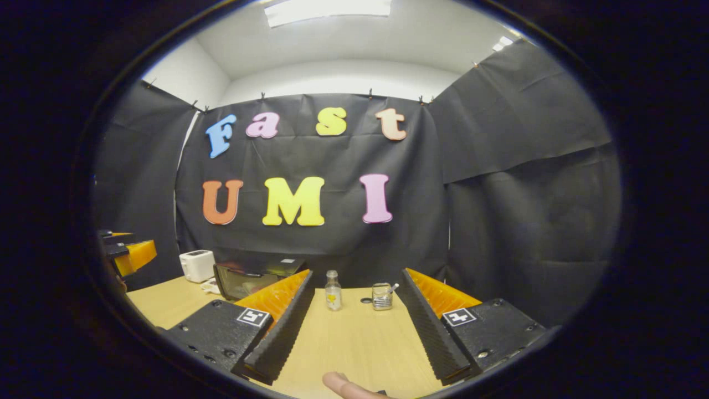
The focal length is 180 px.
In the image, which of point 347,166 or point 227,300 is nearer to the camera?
point 227,300

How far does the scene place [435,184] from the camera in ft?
3.523

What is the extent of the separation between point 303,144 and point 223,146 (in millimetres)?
609

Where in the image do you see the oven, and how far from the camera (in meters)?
[251, 280], 0.524 meters

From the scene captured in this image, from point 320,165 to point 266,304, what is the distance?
1.043 metres

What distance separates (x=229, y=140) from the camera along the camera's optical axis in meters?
0.945

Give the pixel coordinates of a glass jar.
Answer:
[381,295]

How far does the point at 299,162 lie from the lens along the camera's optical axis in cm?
103.3

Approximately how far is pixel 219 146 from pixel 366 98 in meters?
1.161

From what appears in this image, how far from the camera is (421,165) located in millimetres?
1097

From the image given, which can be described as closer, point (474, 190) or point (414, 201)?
point (474, 190)

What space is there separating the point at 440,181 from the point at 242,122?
146.5 cm

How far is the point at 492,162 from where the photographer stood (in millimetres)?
652

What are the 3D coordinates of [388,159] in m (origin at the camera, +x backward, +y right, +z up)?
(-1.093, 0.215, 0.317)

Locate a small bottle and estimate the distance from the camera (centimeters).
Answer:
[332,290], 58.8 centimeters

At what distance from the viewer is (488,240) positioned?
27.11 inches

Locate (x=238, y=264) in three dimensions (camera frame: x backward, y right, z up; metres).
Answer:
(-0.560, -0.464, -0.278)

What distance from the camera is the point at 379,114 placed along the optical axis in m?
1.127

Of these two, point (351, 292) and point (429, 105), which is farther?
point (429, 105)

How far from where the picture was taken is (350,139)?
3.631ft
